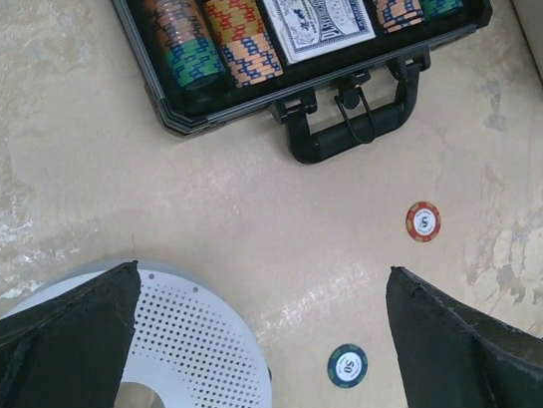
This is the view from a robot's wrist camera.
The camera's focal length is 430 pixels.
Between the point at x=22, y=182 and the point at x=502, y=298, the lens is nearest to the point at x=22, y=182.
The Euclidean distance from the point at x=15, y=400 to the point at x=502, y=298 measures 0.481 meters.
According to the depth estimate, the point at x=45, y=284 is 0.319 meters from the camera.
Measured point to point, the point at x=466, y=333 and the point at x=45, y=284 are 0.313 meters apart.
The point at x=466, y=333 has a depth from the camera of 0.086 meters.
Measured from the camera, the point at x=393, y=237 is 0.411 meters away.
